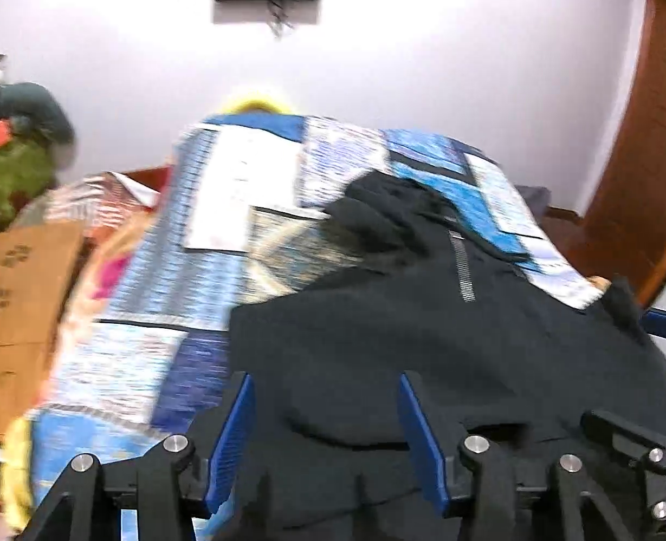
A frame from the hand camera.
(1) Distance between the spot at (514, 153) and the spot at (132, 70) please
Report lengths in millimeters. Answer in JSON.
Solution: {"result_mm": 1936}
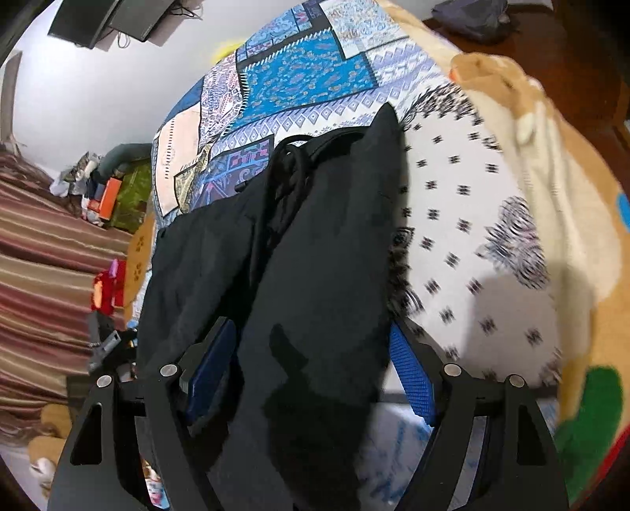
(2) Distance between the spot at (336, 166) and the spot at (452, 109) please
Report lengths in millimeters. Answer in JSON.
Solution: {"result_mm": 104}
